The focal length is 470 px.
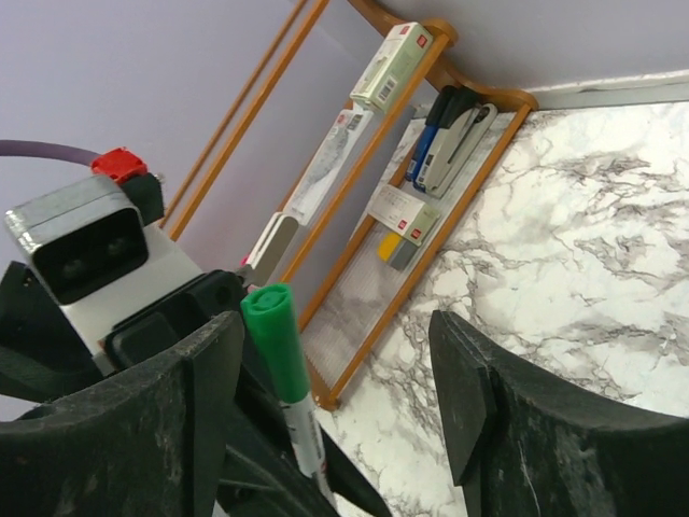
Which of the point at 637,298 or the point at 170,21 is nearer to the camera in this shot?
the point at 637,298

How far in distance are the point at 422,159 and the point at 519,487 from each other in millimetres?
622

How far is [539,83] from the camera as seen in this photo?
601 millimetres

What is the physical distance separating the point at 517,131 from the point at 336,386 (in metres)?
0.42

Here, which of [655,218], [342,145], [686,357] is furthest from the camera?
[342,145]

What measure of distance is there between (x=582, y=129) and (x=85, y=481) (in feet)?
1.92

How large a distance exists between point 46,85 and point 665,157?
71.4 cm

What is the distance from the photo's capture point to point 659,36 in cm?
43.9

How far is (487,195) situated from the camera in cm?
59.7

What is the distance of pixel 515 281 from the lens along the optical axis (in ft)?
1.67

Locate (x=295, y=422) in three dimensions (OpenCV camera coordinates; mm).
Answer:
(-15, 52, 148)

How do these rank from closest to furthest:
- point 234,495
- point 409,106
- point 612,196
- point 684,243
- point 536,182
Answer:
point 234,495 → point 684,243 → point 612,196 → point 536,182 → point 409,106

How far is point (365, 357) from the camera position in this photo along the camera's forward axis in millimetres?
643

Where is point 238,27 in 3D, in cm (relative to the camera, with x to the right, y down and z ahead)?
(-15.5, -34.0, 68.9)

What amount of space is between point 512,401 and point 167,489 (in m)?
0.07

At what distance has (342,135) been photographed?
2.110ft

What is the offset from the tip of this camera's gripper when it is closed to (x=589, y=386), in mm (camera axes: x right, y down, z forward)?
(218, 93, 252)

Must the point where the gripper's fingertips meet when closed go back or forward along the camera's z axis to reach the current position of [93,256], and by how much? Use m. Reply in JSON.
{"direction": "forward", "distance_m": 0.039}

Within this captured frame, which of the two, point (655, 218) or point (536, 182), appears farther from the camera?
point (536, 182)

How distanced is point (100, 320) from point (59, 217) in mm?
49

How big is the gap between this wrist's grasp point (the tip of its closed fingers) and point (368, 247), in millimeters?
598

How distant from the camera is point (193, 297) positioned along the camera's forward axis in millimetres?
202

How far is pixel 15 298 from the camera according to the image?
0.24 meters

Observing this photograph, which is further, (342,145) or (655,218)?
(342,145)

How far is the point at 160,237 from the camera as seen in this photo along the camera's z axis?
0.22 m

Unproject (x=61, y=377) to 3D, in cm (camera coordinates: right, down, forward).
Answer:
(-14.6, 6.2, 24.4)

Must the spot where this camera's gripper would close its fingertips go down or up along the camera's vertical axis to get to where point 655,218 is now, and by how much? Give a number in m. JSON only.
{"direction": "up", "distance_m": 0.057}
